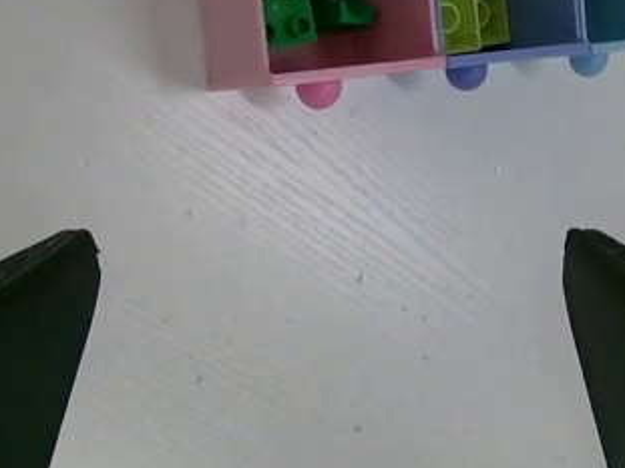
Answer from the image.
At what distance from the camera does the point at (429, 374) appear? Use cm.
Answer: 40.4 cm.
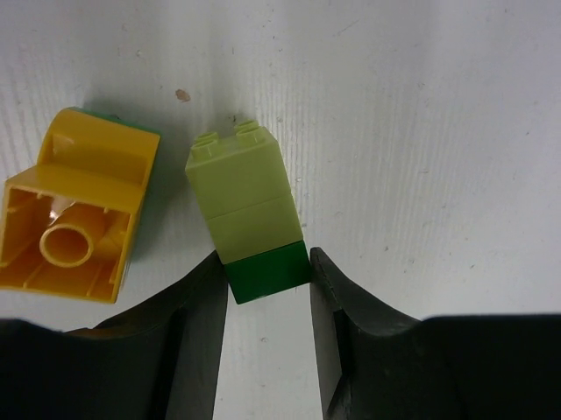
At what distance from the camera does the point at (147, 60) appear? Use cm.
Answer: 12.9 cm.
